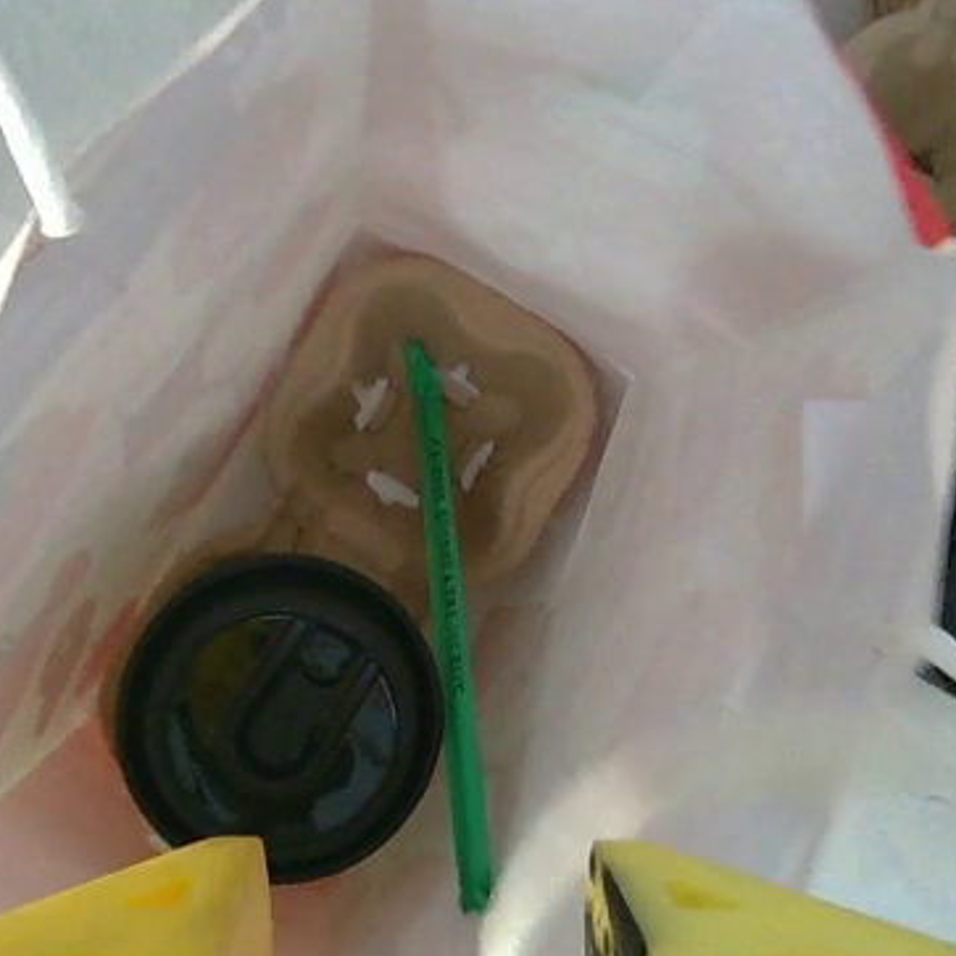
If the arm is centered on the brown carrier and needs to be centered on the takeout coffee, does it move right or left in the camera view? Return JSON.

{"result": "left"}

Going by the picture, should the takeout coffee be shifted left or right to make it more off-centre? Return JSON.

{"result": "left"}

If the picture were flipped upside down, would the takeout coffee be above the brown carrier? Return JSON.

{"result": "yes"}

